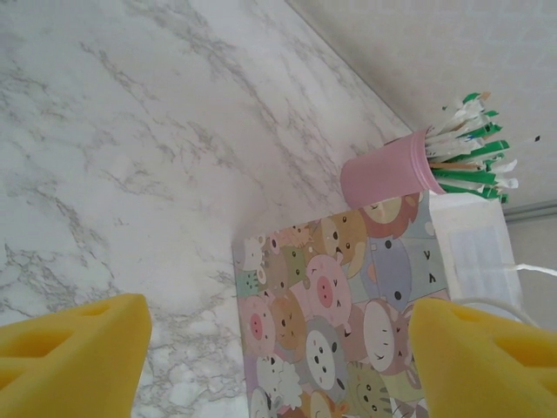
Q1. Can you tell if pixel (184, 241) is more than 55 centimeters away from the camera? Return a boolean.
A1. false

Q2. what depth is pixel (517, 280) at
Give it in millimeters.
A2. approx. 280 millimeters

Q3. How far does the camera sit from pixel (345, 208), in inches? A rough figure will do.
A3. approx. 23 inches

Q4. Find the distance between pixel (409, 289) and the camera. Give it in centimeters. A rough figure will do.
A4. approx. 23 centimeters

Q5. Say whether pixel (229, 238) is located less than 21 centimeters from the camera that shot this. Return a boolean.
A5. false

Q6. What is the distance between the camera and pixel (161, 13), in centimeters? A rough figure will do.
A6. approx. 44 centimeters

